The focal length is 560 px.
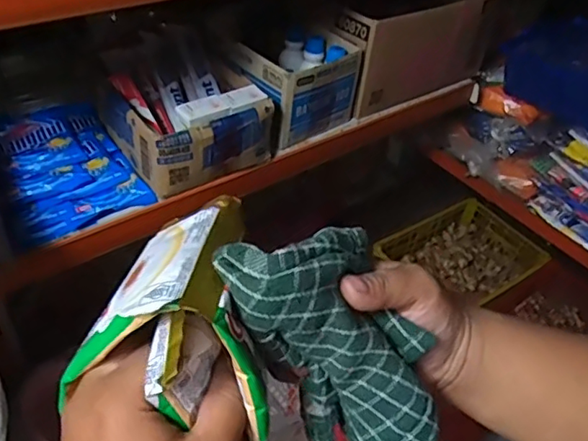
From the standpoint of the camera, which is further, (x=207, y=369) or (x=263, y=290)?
(x=207, y=369)

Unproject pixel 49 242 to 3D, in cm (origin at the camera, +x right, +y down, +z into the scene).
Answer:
(-28.9, 2.6, 66.5)

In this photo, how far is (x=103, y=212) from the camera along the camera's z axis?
69.8 cm

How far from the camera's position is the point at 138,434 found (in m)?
0.23

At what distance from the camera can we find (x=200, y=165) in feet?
2.36

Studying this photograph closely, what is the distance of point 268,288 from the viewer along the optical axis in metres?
0.24

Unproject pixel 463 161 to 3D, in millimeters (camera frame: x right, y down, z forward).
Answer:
(358, -124, 1188)

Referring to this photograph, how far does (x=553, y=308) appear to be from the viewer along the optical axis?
173.1cm

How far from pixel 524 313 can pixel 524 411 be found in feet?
4.95

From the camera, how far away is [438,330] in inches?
11.92

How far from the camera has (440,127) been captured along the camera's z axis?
1221 millimetres

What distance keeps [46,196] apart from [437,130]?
2.745ft

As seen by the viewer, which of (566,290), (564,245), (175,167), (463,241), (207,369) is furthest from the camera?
(463,241)

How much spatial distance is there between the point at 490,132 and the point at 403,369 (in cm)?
96.6

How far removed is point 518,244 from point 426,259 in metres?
0.30

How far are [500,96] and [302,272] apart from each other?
1.00m

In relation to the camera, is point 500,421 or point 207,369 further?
point 500,421

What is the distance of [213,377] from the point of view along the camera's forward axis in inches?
10.81

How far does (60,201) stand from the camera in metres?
0.69

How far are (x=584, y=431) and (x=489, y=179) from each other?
0.91 m

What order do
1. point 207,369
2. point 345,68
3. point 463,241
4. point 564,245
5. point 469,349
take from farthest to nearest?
point 463,241 > point 564,245 > point 345,68 > point 469,349 > point 207,369

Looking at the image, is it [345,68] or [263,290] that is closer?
[263,290]

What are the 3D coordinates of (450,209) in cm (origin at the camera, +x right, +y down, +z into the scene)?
(53.6, -3.8, 193.6)
